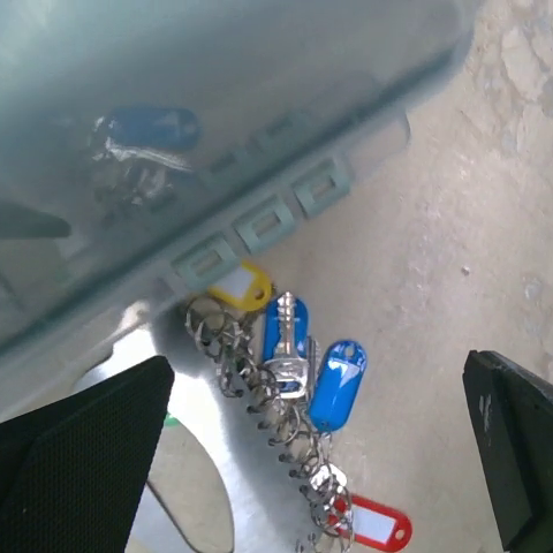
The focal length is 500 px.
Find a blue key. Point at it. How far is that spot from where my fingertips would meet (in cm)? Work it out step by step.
Where the fingertips would meet: at (324, 362), depth: about 14.8 cm
Blue key: at (345, 362), depth: about 26.2 cm
Forward = object depth - fingertip depth = 26.2 - 14.8 = 11.4 cm
Right of the fingertips: about 0.5 cm
Down from the fingertips: about 1.9 cm
Straight-line distance = sqrt(forward^2 + right^2 + down^2) = sqrt(11.4^2 + 0.5^2 + 1.9^2) = 11.6 cm
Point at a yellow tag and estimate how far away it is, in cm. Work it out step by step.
Pixel: (243, 288)
Edges: (227, 304), (265, 274)
Span in the image = sqrt((265 - 227)^2 + (304 - 274)^2) = 48 px
True span: about 2.4 cm
Distance = focal length * true span / span in the image = 500 * 2.4 / 48 = 25.0 cm
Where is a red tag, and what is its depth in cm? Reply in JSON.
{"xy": [381, 524], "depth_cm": 26.7}
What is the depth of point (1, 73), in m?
0.226
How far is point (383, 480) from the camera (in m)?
0.269
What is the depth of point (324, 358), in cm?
26.2
